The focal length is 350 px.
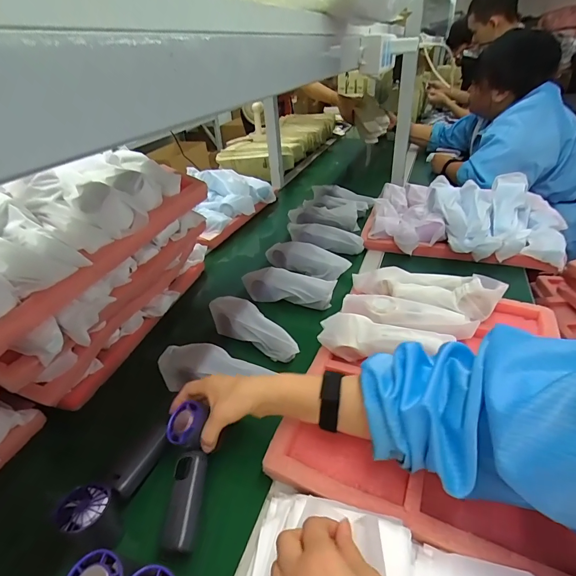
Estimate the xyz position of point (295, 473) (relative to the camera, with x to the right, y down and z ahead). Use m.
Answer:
(0.009, 0.211, 0.393)

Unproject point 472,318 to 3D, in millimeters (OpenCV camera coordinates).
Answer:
(304, 50, 572)

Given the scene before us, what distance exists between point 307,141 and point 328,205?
697 mm

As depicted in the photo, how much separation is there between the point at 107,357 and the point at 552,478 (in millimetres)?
615

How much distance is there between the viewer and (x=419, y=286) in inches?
23.89

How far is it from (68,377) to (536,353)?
615 mm

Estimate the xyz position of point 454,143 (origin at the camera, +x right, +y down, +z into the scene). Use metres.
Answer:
(0.765, -0.664, 1.589)

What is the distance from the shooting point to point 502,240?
73.4 centimetres

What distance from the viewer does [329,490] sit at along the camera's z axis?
0.374m

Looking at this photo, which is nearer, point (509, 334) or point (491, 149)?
point (509, 334)

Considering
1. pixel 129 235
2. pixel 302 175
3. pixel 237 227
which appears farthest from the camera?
pixel 302 175

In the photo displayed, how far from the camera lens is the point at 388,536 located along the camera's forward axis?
32.8 cm

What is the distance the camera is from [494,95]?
120.0 centimetres

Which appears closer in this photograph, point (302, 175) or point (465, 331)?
point (465, 331)

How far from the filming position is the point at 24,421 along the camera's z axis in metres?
0.479

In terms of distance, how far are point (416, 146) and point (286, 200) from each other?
79.6 centimetres

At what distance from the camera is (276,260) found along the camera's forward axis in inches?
32.04

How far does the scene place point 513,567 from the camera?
11.97 inches

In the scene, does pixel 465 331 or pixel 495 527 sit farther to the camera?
pixel 465 331

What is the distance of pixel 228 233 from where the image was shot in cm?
100.2

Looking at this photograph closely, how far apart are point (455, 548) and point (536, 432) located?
146 millimetres

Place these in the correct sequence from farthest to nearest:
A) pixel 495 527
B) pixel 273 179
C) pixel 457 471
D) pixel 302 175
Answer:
pixel 302 175
pixel 273 179
pixel 495 527
pixel 457 471

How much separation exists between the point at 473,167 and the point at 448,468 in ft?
3.519
